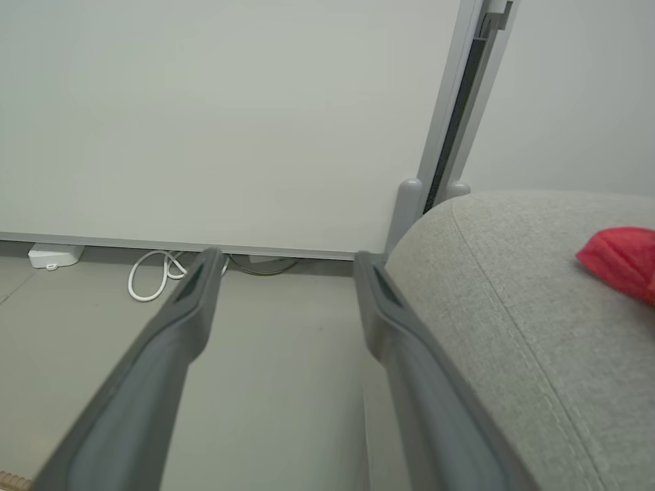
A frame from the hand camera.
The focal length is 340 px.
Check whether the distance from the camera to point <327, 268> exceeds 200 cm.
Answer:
no
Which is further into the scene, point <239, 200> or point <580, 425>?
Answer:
point <239, 200>
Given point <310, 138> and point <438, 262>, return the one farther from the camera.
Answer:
point <310, 138>
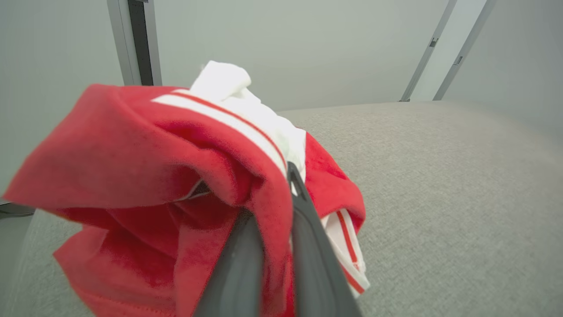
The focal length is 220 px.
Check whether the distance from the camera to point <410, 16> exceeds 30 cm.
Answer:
yes
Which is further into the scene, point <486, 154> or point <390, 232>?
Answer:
point <486, 154>
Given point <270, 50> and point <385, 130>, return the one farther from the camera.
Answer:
point <270, 50>
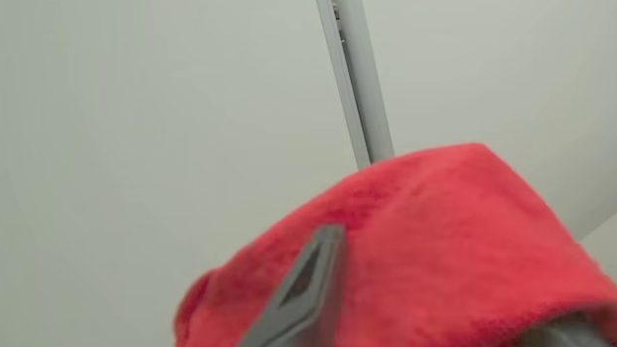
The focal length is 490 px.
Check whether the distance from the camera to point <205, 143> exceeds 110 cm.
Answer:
no
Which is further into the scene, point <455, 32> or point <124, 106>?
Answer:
point <455, 32>
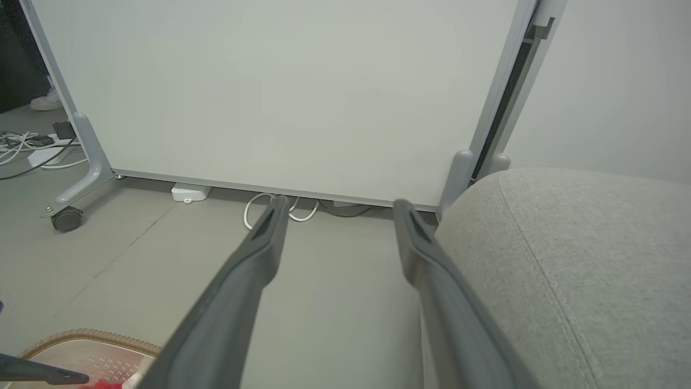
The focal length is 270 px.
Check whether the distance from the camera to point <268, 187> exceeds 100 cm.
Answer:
no
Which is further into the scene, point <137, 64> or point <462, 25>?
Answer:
point <137, 64>
